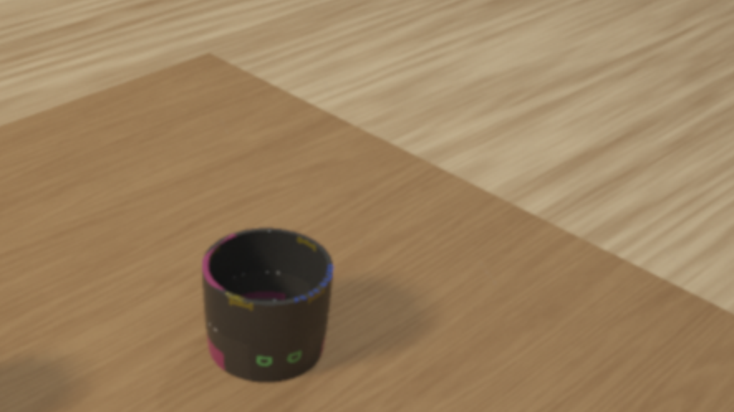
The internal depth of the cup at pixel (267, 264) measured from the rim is 30 millimetres.
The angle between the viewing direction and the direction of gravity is 58 degrees.
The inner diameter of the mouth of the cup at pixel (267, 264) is 41 millimetres.
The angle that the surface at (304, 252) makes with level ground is 89 degrees.
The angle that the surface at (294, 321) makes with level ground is 89 degrees.
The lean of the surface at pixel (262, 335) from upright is 2 degrees.
